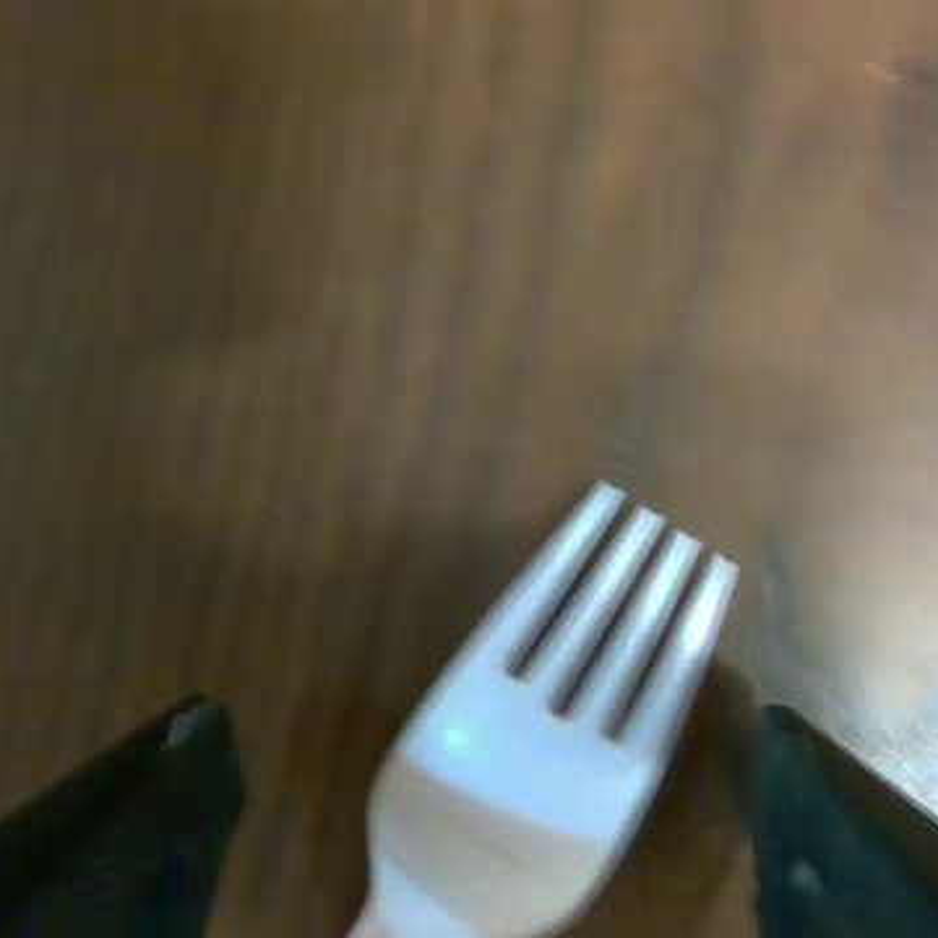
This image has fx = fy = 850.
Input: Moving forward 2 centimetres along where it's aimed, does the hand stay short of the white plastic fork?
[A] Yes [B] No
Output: [B]
